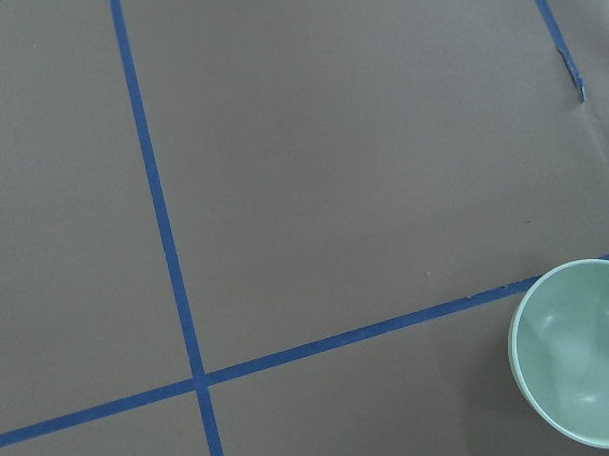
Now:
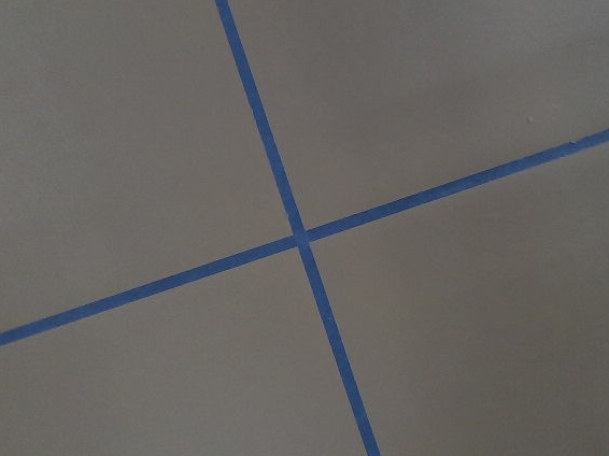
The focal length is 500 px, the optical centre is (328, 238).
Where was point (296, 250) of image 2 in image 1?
[194, 393]
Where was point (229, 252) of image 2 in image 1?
[127, 393]
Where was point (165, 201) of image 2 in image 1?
[70, 338]
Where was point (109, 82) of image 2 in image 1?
[32, 221]
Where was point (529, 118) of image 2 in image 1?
[427, 273]
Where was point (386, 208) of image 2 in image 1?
[287, 354]
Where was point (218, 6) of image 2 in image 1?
[144, 157]
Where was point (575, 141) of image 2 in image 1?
[470, 296]
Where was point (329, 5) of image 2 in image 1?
[246, 161]
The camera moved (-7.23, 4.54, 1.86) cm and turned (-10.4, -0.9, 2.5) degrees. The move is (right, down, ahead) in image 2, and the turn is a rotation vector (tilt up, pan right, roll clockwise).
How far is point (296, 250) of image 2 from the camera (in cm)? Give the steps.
In image 1: (194, 393)
Lens distortion: small
Corrected for the turn = (194, 393) rotated by (10.4, 0.9, -2.5) degrees = (212, 303)
Disparity in x = 212 - 296 = -84 px
Pixels from centre = 212 - 328 = -116 px
Depth = (focal length · move right - pixels from centre · move ahead) / disparity = (500 · (-7.23) - (-116) · 1.86) / (-84) = (-3615 - (-215.76)) / (-84) = -3399.24 / (-84) = 40.5 cm
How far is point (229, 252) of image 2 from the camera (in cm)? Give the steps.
In image 1: (127, 393)
Lens distortion: small
Corrected for the turn = (127, 393) rotated by (10.4, 0.9, -2.5) degrees = (148, 305)
Disparity in x = 148 - 229 = -81 px
Pixels from centre = 148 - 328 = -180 px
Depth = (focal length · move right - pixels from centre · move ahead) / disparity = (500 · (-7.23) - (-180) · 1.86) / (-81) = (-3615 - (-334.8)) / (-81) = -3280.2 / (-81) = 40.5 cm
